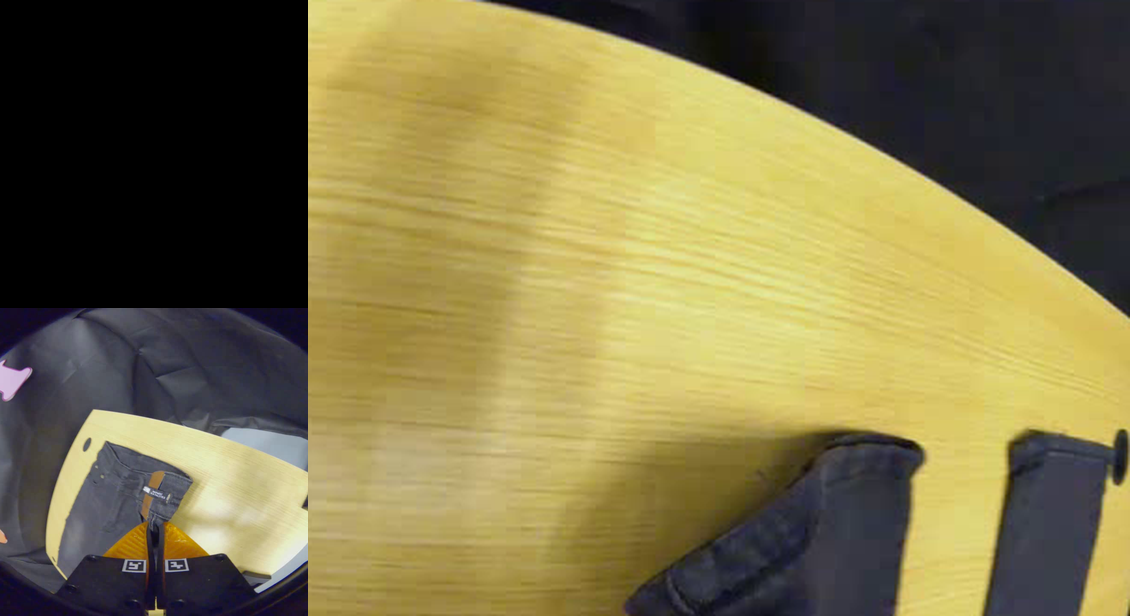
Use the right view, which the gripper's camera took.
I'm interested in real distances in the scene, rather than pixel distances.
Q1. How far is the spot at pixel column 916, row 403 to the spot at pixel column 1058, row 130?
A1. 528 mm.

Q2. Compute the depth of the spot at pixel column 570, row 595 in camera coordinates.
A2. 170 mm.

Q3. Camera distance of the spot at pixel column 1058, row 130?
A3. 594 mm.

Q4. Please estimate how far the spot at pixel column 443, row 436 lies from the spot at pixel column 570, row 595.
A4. 73 mm.

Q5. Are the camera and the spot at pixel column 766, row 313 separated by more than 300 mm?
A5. No.

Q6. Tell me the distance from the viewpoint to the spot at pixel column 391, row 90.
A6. 159 mm.

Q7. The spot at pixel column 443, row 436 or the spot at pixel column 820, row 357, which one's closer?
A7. The spot at pixel column 443, row 436.

